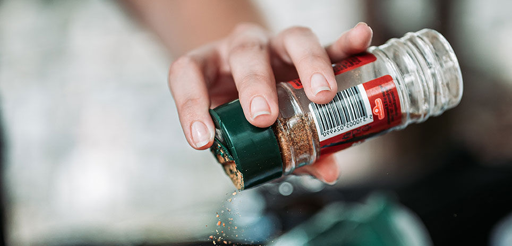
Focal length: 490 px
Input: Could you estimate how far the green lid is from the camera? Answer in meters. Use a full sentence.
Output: Measured from the camera, the green lid is 0.192 m away.
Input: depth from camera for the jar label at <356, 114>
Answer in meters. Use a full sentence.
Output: The camera sees the jar label at <356, 114> at a depth of 0.203 m.
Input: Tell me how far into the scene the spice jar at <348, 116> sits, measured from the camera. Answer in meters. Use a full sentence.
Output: The scene depth at the spice jar at <348, 116> is 0.203 m.
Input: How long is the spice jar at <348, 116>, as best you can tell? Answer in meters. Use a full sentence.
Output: In real life, the spice jar at <348, 116> is about 0.110 m long.
